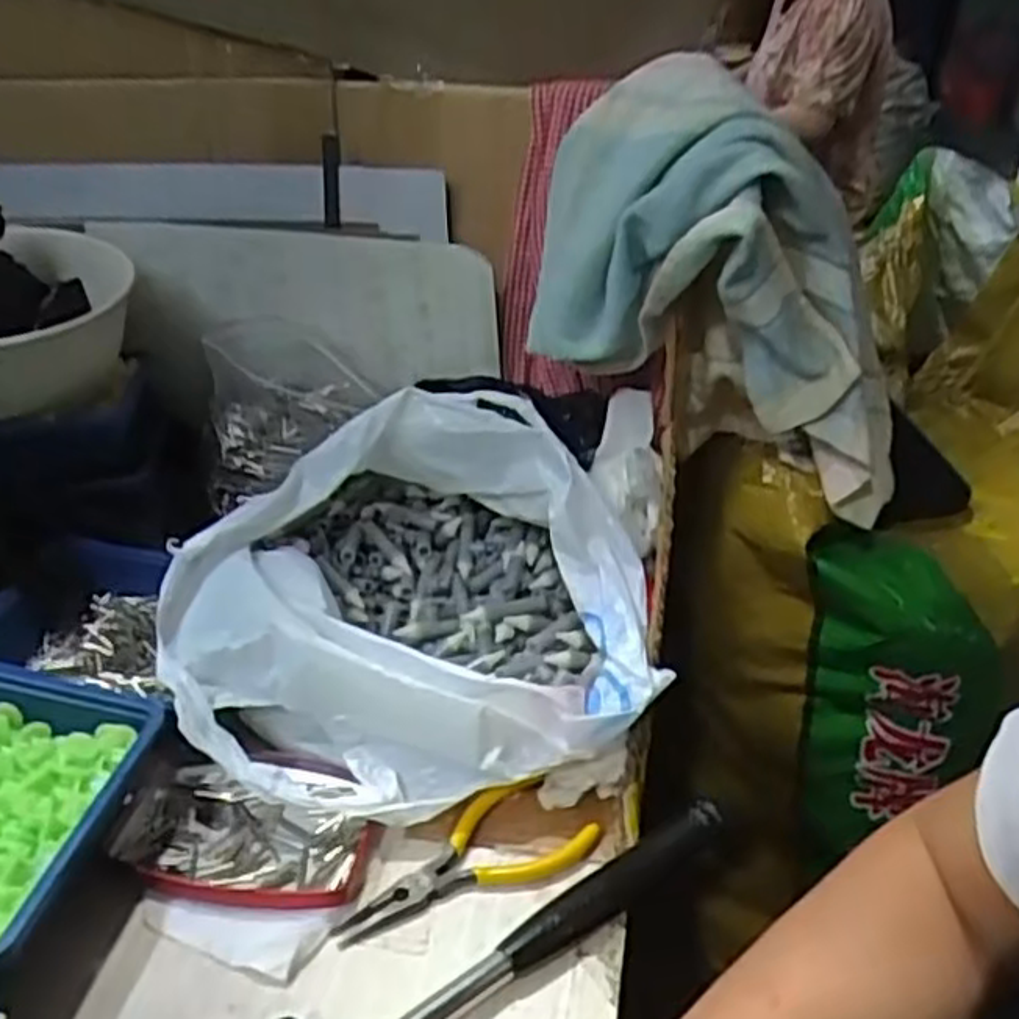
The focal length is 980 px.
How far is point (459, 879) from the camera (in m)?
0.45
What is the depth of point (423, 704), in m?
0.47
